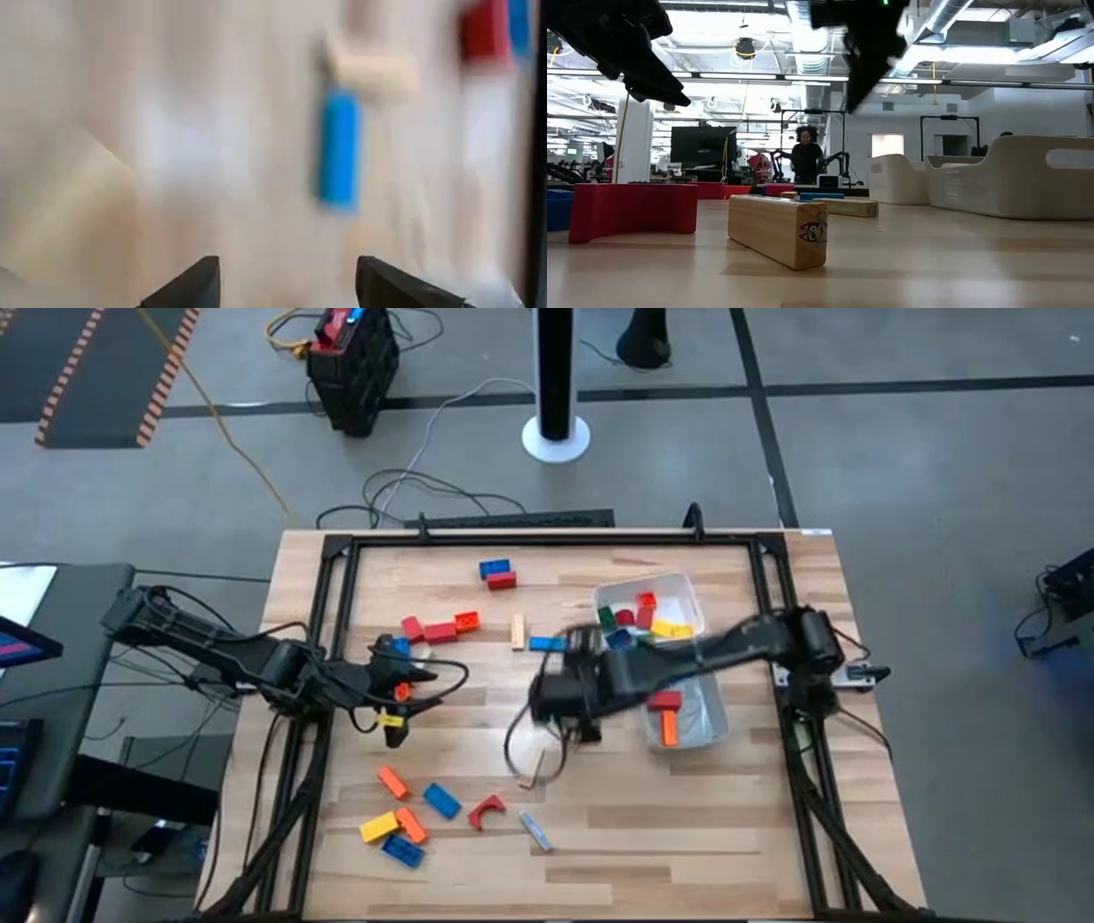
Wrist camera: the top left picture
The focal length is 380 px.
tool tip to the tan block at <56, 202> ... 5.8 inches
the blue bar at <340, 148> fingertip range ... 6.3 inches
